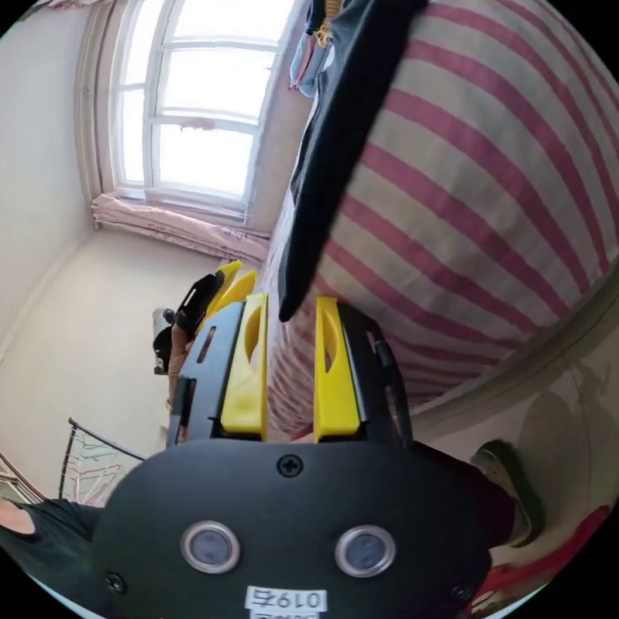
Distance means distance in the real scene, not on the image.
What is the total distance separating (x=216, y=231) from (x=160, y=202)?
3.360ft

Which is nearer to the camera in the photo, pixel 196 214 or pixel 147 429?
pixel 147 429

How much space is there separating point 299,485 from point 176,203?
327.7 centimetres

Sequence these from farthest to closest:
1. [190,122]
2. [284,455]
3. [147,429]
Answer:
[190,122]
[147,429]
[284,455]

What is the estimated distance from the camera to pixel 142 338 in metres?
1.89

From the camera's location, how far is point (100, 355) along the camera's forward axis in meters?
1.56

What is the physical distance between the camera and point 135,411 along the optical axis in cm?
147.8

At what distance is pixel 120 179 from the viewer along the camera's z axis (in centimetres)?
213.6

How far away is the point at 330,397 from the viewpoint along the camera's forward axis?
0.230 feet

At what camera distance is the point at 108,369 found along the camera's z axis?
5.051ft

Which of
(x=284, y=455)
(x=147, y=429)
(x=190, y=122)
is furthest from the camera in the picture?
(x=190, y=122)

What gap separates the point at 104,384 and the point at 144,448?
0.75m

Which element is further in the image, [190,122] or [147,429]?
[190,122]

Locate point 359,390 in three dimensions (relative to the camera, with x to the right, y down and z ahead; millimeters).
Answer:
(18, 28, 72)

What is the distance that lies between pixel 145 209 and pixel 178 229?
2.051 feet

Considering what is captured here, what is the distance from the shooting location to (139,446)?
51.80 inches

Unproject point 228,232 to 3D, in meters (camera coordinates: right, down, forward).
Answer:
(-1.018, -0.976, 2.528)

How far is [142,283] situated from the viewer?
2.21 meters

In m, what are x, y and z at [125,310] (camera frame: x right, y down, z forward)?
(-2.115, 0.035, 1.946)

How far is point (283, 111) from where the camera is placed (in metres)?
1.57

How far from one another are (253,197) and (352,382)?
2731 mm

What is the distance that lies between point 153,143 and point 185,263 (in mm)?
1763

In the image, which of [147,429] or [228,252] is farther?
[228,252]
